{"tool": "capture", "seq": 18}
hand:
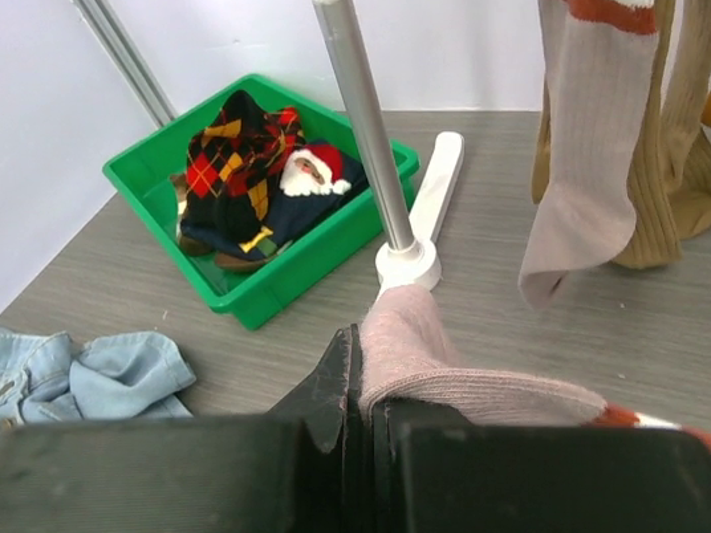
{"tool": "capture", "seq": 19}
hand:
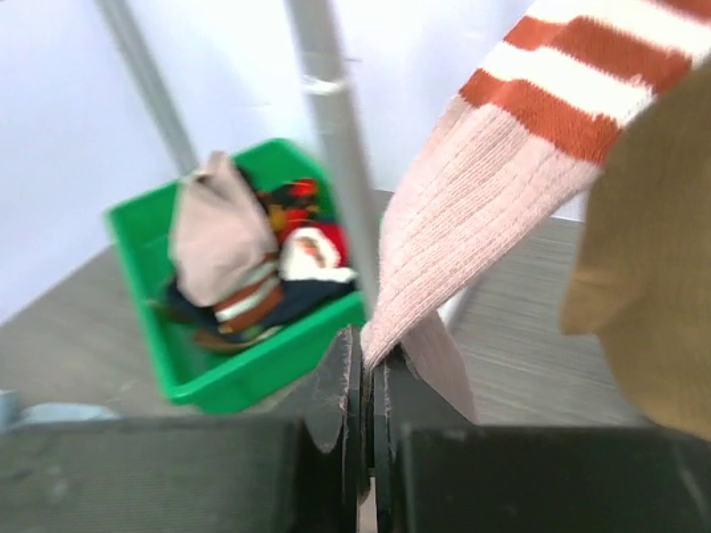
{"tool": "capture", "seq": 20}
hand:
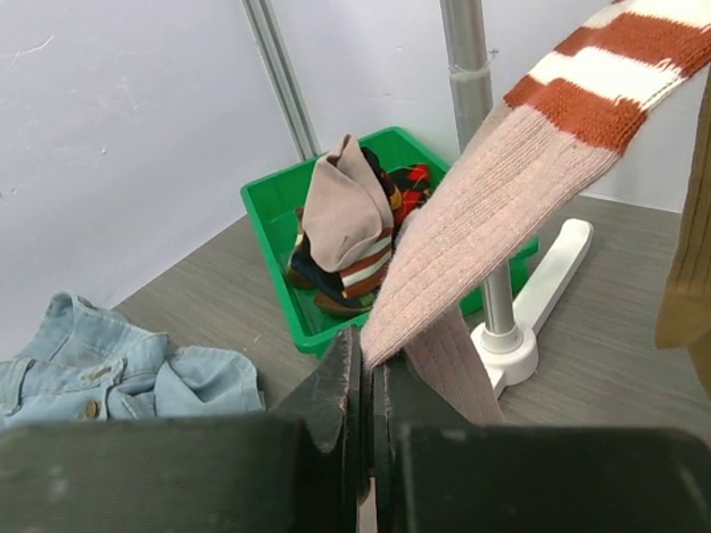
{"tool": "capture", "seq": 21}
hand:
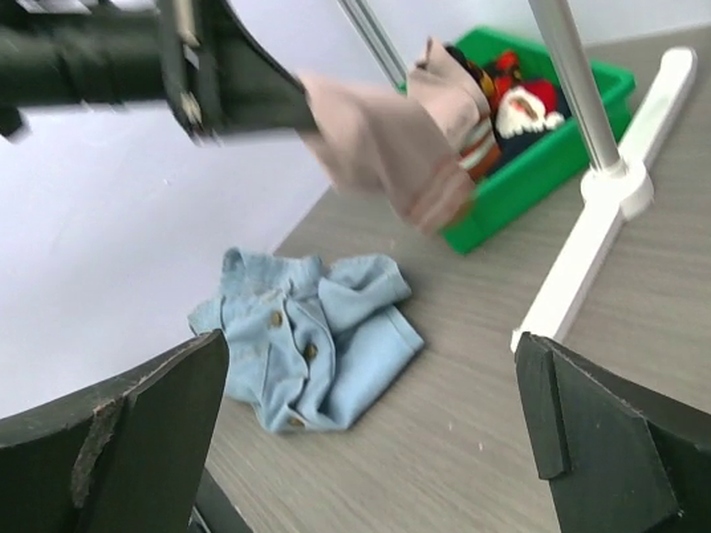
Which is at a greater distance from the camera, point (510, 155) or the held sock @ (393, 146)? Point (510, 155) sits farther back.
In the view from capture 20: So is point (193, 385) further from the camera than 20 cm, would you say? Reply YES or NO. YES
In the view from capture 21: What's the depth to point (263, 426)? Point (263, 426) sits about 51.9 cm away.
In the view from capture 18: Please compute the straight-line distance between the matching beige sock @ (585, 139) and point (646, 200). Close to 12.0 cm.
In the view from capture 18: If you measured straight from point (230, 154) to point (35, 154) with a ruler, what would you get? It's about 33.2 cm.
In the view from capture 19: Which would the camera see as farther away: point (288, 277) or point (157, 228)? Probably point (157, 228).
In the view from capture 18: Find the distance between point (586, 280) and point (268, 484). Approximately 44.2 cm.
